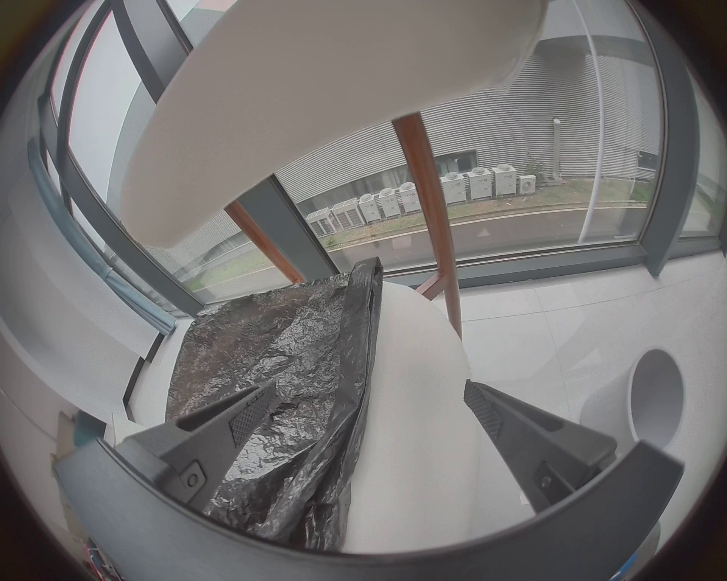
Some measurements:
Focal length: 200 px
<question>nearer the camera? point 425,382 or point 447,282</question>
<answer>point 425,382</answer>
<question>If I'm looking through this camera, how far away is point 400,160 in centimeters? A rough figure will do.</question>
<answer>44 cm</answer>
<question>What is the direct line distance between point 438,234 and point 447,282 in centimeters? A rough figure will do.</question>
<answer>9 cm</answer>
